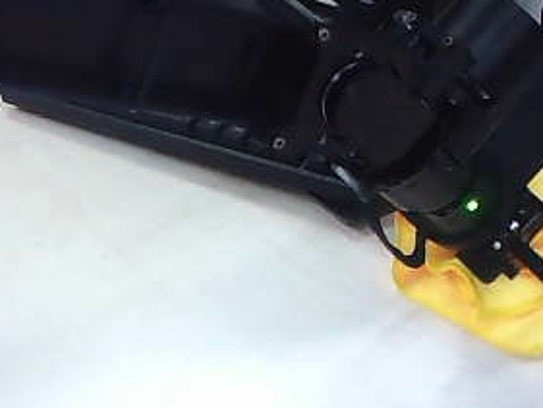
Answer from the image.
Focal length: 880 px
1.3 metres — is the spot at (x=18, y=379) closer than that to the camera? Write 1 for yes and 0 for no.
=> 1
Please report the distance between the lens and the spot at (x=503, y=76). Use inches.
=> 16.3 inches.
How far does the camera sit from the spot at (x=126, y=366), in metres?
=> 0.551 metres.
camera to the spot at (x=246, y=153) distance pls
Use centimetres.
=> 65.6 centimetres.
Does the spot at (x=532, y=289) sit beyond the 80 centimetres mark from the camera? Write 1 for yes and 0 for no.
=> 0
